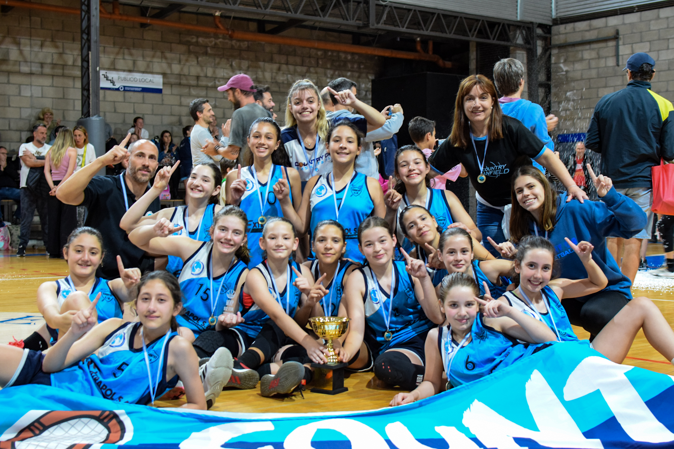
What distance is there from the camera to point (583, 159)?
1052 cm

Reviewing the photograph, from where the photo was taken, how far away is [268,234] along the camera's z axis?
3.43 metres

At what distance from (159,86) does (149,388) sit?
36.5 ft

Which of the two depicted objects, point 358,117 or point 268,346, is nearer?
point 268,346

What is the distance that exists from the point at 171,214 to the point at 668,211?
3.83 meters

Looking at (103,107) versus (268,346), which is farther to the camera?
(103,107)

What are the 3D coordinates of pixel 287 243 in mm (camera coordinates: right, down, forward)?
(-268, 104, 3402)

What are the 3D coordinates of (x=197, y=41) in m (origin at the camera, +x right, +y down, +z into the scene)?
(-2.90, -3.79, 13.14)

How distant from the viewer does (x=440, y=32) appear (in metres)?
13.0

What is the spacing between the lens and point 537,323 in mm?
2699

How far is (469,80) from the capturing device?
11.8ft

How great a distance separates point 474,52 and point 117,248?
475 inches

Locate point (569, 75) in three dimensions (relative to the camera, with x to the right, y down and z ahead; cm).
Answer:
(490, -314, 1335)

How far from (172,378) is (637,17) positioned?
1252cm

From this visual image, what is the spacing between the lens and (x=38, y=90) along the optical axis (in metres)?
11.6

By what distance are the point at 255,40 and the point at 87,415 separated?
1203cm

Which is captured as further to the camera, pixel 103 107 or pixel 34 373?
pixel 103 107

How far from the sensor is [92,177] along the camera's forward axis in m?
3.60

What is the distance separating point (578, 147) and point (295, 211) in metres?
7.81

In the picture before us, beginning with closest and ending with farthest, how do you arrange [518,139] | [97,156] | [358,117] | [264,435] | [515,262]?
[264,435]
[515,262]
[518,139]
[358,117]
[97,156]

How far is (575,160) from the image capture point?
10852 mm

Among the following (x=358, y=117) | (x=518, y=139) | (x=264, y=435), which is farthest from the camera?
(x=358, y=117)

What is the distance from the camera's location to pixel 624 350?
2.85 meters
